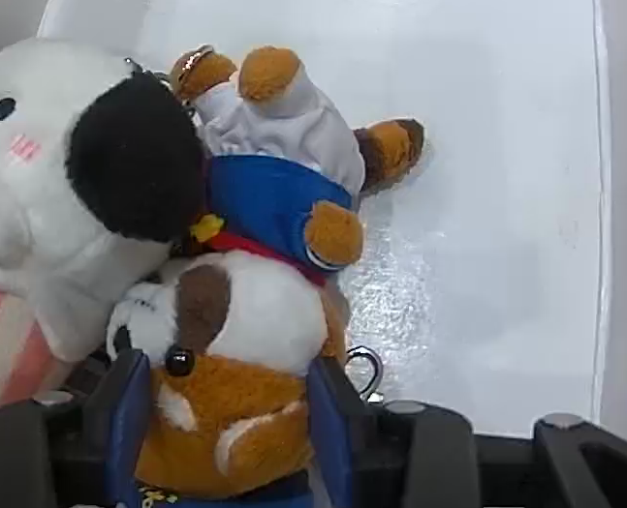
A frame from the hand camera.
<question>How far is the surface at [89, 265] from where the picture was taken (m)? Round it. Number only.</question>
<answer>0.17</answer>
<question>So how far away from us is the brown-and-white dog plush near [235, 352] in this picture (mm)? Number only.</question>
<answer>162</answer>
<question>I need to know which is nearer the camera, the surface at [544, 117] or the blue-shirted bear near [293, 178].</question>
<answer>blue-shirted bear near [293, 178]</answer>
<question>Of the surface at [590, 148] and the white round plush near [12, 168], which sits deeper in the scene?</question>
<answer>surface at [590, 148]</answer>
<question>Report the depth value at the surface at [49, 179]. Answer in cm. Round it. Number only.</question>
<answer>16</answer>
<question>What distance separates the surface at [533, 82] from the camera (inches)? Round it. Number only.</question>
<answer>10</answer>
